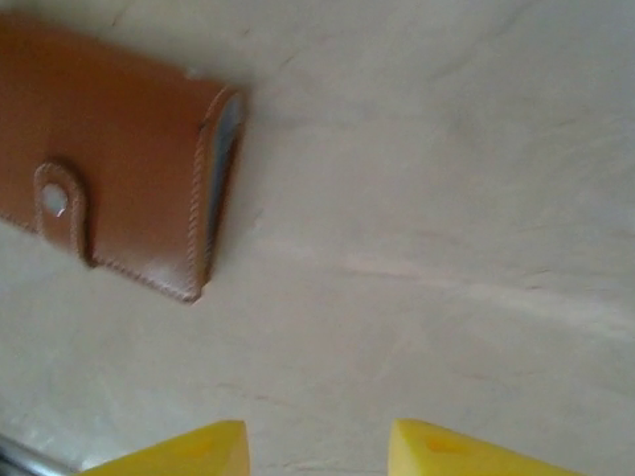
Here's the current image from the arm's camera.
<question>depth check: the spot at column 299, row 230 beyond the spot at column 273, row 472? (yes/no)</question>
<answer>No</answer>
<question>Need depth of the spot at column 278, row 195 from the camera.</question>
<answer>Approximately 0.168 m</answer>
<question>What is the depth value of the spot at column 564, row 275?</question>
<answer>Approximately 0.143 m</answer>
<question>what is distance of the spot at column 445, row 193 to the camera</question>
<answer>Approximately 0.148 m</answer>
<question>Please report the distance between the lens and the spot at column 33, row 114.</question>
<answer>Approximately 0.167 m</answer>
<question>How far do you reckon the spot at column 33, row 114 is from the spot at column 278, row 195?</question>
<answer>Approximately 0.084 m</answer>
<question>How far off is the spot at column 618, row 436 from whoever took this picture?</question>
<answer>Approximately 0.153 m</answer>
